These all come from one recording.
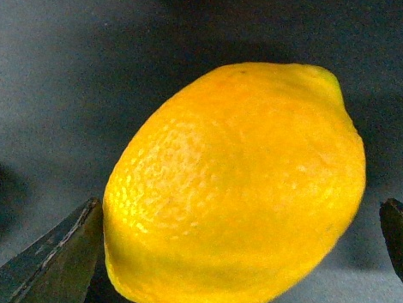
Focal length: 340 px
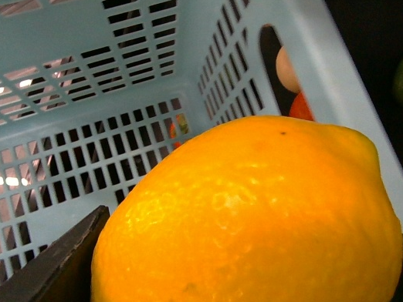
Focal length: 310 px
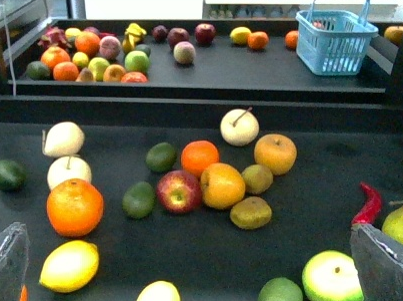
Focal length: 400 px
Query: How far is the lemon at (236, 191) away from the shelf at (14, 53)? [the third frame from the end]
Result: 13.3 centimetres
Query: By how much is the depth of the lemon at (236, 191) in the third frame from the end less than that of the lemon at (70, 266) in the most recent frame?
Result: 48.0 centimetres
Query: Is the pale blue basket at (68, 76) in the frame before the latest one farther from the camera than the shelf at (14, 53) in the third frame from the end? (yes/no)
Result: Yes
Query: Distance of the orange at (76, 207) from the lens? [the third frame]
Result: 64.0 centimetres
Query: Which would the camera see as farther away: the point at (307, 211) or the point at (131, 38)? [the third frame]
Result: The point at (131, 38)
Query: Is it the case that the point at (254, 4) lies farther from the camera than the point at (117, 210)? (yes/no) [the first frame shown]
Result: Yes
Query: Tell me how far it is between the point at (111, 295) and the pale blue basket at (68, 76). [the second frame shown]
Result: 22.4 centimetres
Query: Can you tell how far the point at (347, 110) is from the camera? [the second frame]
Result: 13.0 centimetres
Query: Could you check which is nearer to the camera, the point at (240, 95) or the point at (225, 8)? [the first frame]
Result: The point at (240, 95)
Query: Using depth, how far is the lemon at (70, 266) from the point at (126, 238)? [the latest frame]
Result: 13.4 centimetres
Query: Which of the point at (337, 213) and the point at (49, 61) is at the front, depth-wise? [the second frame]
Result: The point at (337, 213)
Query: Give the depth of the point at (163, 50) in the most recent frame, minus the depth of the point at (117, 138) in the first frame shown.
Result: 154.4 centimetres
